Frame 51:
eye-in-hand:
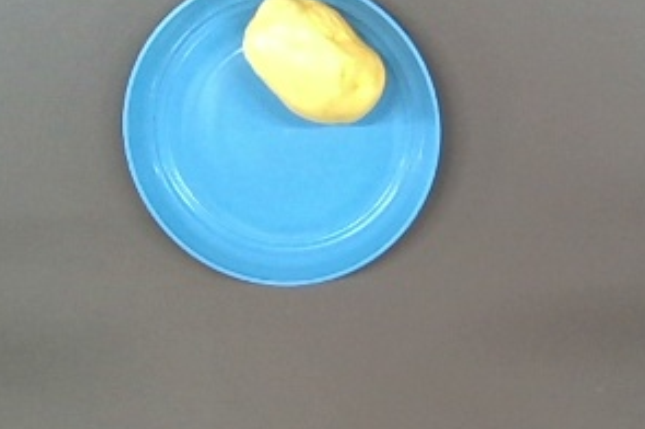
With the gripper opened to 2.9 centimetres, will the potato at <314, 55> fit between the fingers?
no
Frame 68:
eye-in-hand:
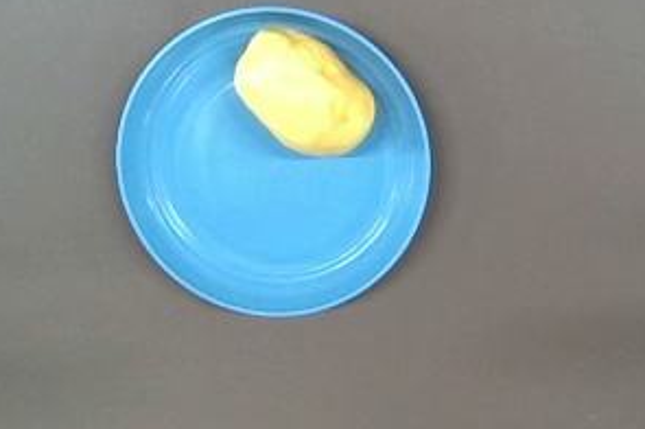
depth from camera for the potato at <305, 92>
approx. 49.9 centimetres
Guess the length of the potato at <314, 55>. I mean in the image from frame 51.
approx. 9.0 centimetres
